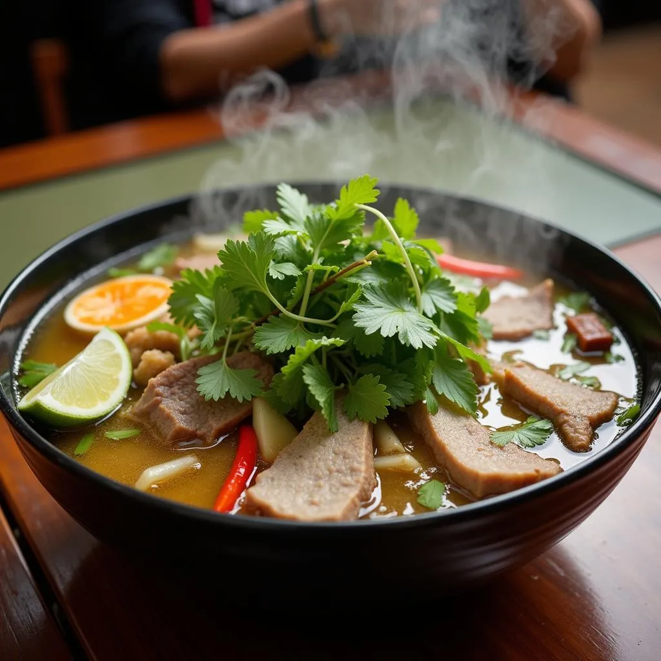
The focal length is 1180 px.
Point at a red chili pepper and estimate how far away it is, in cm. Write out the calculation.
Position in the image: (478, 268)
Edge pixels: (436, 257), (523, 276)
Size in the image = √((523 - 436)² + (276 - 257)²) = 89 px
True size ≈ 4.1 cm
Distance = focal length · true size / size in the image = 1180 · 4.1 / 89 = 54.4 cm
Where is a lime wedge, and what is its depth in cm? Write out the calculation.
Position in the image: (82, 385)
Edge pixels: (36, 417), (128, 352)
Size in the image = √((128 - 36)² + (417 - 352)²) = 113 px
True size ≈ 4.2 cm
Distance = focal length · true size / size in the image = 1180 · 4.2 / 113 = 43.9 cm
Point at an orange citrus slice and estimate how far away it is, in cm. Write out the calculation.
Position in the image: (119, 304)
Edge pixels: (64, 317), (171, 291)
Size in the image = √((171 - 64)² + (317 - 291)²) = 110 px
True size ≈ 4.8 cm
Distance = focal length · true size / size in the image = 1180 · 4.8 / 110 = 51.5 cm
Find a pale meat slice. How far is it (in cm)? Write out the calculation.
Position in the image: (477, 453)
Edge pixels: (408, 417), (534, 483)
Size in the image = √((534 - 408)² + (483 - 417)²) = 142 px
True size ≈ 4.9 cm
Distance = focal length · true size / size in the image = 1180 · 4.9 / 142 = 40.7 cm
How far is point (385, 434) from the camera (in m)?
0.424
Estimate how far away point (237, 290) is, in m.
0.436
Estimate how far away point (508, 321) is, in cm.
49.5
